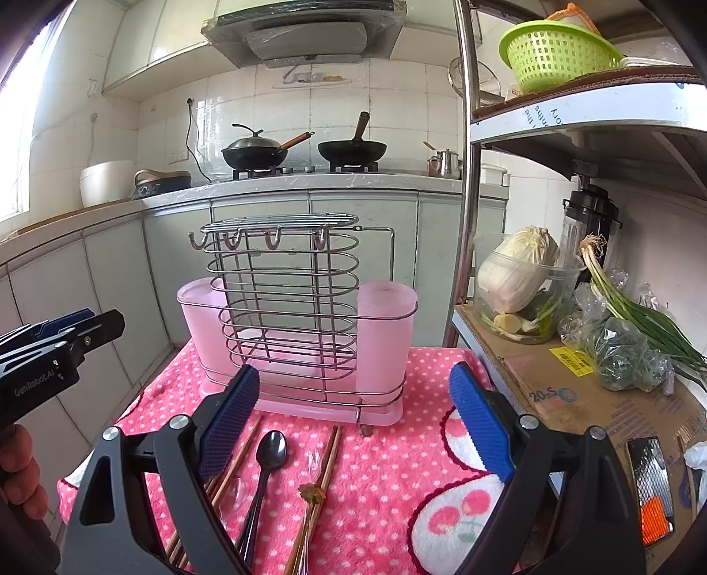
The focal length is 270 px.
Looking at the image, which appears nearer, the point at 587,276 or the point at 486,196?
the point at 587,276

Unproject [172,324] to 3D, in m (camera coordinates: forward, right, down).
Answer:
(1.113, -0.888, 0.159)

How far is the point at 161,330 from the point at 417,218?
1275 mm

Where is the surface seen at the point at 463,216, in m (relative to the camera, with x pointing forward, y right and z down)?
(0.514, 0.224, -0.156)

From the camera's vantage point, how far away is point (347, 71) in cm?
116.9

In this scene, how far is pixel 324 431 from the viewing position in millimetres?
297

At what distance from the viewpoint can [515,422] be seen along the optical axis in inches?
2.85

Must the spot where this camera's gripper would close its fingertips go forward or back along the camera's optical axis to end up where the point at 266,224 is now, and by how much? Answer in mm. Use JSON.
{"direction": "forward", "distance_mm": 86}

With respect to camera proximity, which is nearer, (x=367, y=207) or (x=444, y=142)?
(x=367, y=207)

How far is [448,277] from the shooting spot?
1.057 m

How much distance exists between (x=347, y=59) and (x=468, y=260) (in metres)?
1.405

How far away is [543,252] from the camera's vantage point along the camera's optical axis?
1.334ft

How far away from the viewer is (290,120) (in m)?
1.276

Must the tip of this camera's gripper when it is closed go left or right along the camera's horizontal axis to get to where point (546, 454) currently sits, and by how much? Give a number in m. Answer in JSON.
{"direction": "right", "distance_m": 0.055}

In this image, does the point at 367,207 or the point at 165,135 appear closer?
the point at 367,207

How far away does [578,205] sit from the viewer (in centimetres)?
41.0

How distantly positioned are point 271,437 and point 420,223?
0.885 meters

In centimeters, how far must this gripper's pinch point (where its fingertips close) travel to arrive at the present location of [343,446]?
20.7

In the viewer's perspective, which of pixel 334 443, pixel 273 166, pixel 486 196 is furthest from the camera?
pixel 273 166

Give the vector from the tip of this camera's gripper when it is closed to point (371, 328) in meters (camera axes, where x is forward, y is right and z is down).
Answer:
(0.120, 0.015, -0.003)

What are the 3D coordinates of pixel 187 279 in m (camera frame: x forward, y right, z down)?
(1.024, -0.728, -0.053)

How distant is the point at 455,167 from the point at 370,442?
1.201m

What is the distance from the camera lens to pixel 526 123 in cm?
26.5

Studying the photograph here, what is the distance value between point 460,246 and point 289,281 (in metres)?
0.700

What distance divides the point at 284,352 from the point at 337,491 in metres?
0.205

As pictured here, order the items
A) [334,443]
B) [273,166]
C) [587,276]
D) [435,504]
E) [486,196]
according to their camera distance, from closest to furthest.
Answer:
[435,504] → [334,443] → [587,276] → [486,196] → [273,166]

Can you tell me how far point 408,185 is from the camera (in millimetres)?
910
